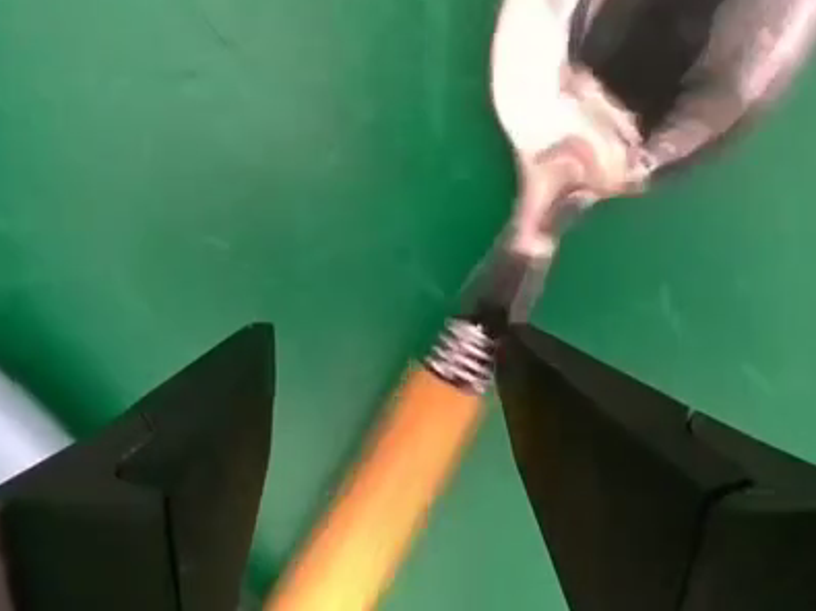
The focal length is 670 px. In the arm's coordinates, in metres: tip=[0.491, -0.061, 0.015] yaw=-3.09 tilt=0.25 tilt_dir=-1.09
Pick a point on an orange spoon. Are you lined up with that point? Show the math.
Orange spoon: at (381, 490)
Where the gripper would land: (396, 351)
Offset right in the picture: about -0.002 m
Offset up in the picture: about -0.023 m
Picture right, in the arm's axes = (cos(yaw), sin(yaw)) = (cos(-3.09), sin(-3.09)) = (-0.999, -0.052)
Picture up, in the arm's axes = (-sin(yaw), cos(yaw)) = (0.052, -0.999)
Move = offset right * picture right + offset up * picture up = -0.002 * (-0.999, -0.052) + (-0.023) * (0.052, -0.999) = (0.001, 0.023) m
Goal = tip + move = (0.491, -0.061) + (0.001, 0.023) = (0.492, -0.038) m
Distance to move = sqrt(0.001^2 + 0.023^2) = 0.023 m
Lined up (within 0.02 m)? 0.023 >= 0.02, so no
